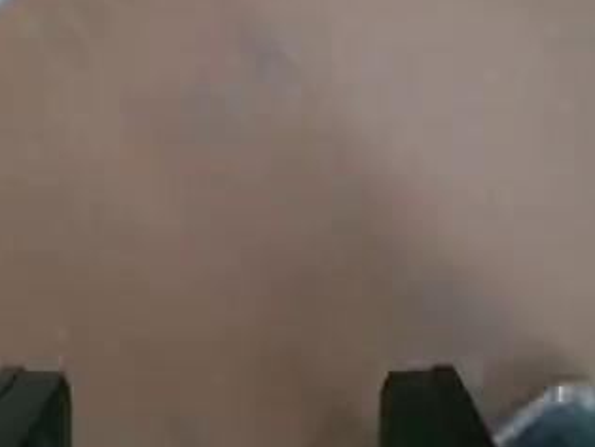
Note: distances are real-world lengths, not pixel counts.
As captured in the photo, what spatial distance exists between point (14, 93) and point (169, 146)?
4.83 inches

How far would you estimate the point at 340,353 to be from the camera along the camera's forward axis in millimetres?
486

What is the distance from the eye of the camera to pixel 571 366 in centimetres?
46.3

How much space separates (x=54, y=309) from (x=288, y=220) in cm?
18.0

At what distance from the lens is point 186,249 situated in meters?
0.498

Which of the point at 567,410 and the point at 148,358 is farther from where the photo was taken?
the point at 148,358

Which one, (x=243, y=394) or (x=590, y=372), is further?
(x=243, y=394)

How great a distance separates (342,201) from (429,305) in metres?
0.086

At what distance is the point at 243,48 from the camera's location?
0.480m

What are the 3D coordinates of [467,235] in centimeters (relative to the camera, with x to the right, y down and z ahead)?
(10.6, 0.7, 46.6)

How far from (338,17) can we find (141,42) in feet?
0.447

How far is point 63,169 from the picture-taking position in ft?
1.666

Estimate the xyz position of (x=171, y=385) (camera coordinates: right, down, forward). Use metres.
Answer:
(-0.086, 0.109, 0.507)

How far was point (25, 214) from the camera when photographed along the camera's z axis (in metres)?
0.516

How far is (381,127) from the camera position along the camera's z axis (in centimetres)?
46.9

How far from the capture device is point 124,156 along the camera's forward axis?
500 millimetres

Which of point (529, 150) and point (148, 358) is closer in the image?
point (529, 150)

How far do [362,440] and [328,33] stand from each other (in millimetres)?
264

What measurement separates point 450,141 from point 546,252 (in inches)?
3.56

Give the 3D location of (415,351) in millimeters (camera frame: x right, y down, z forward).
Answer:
(75, 80, 478)

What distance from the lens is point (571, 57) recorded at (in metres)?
0.446
